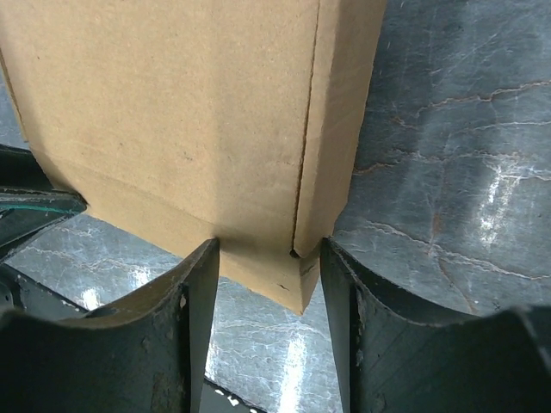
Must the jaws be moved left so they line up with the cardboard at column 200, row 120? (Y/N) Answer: Y.
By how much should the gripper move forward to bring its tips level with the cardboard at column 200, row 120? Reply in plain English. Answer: Something like 2.6 centimeters.
